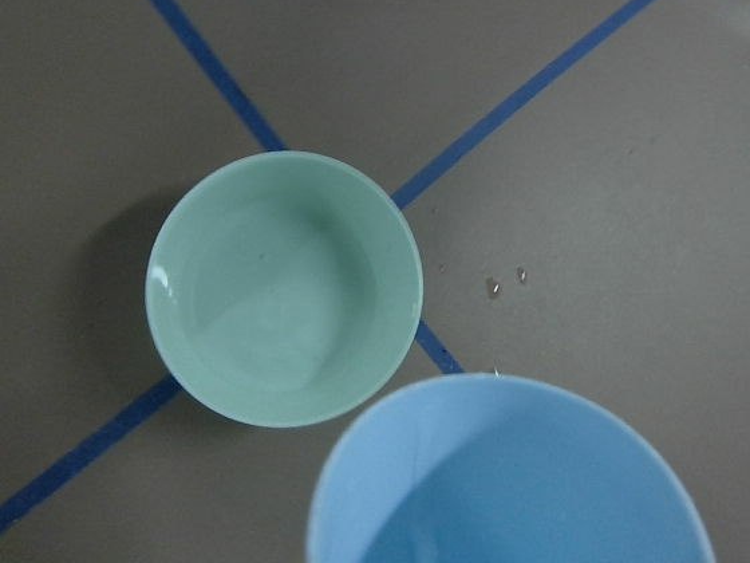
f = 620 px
The bowl at (x=284, y=275) sits 12.2 inches from the camera.
The physical width of the bowl at (x=284, y=275) comes out to 4.7 inches.
